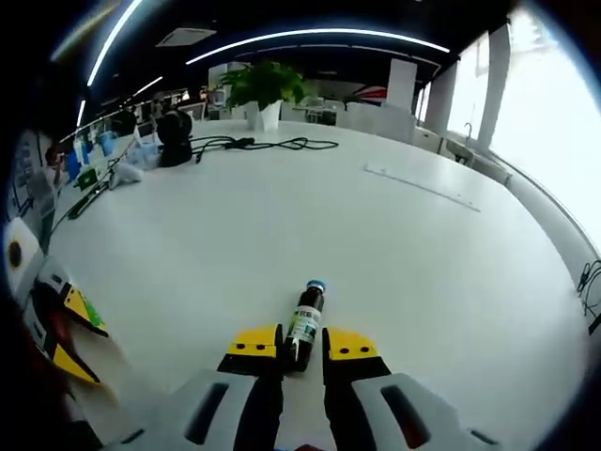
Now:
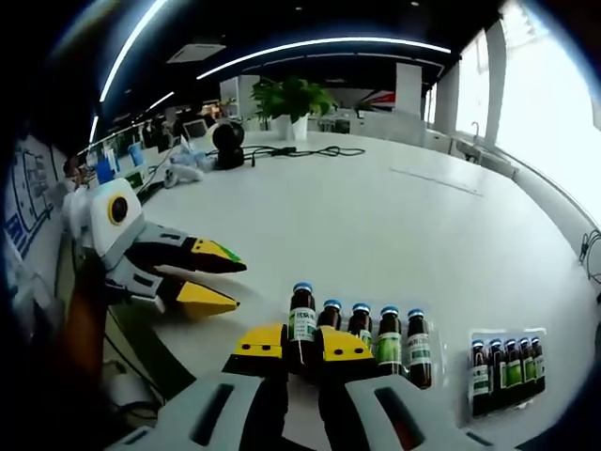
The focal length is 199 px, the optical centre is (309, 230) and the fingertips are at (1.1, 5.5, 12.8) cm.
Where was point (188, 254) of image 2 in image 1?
[63, 305]
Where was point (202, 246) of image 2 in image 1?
[71, 299]
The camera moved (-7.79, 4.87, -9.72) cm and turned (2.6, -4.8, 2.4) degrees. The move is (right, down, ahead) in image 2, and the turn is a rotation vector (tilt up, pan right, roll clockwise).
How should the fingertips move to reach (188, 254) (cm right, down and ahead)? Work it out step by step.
In image 1: (63, 305)
Lens distortion: too large to triangulate
Estimated depth ≈ 16.0 cm
Right of the camera ≈ -11.4 cm
Down from the camera ≈ 2.2 cm
From the fingertips = (right, down, depth) - fingertips = (-11.4, 2.2, 16.0) - (1.1, 5.5, 12.8) = (-12.5, -3.3, 3.2) cm
Is that point where the fingertips would close? no
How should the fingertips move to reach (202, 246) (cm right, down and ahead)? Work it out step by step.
In image 1: (71, 299)
Lens distortion: too large to triangulate
Estimated depth ≈ 16.8 cm
Right of the camera ≈ -10.2 cm
Down from the camera ≈ 1.5 cm
From the fingertips = (right, down, depth) - fingertips = (-10.2, 1.5, 16.8) - (1.1, 5.5, 12.8) = (-11.3, -4.0, 4.0) cm
Is that point where the fingertips would close? no
